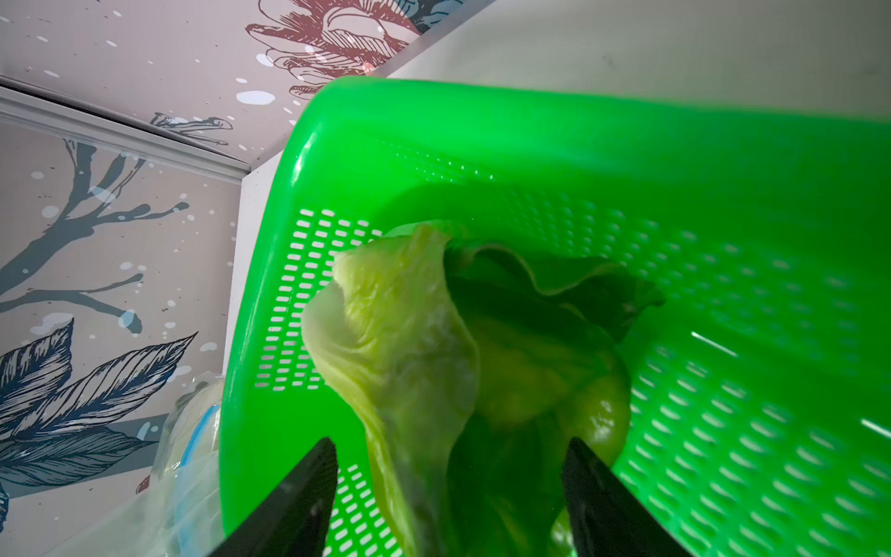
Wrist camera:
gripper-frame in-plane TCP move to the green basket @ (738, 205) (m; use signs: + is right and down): [0.048, -0.074]
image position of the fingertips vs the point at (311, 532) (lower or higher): higher
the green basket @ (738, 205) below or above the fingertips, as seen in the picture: above
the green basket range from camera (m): 0.053
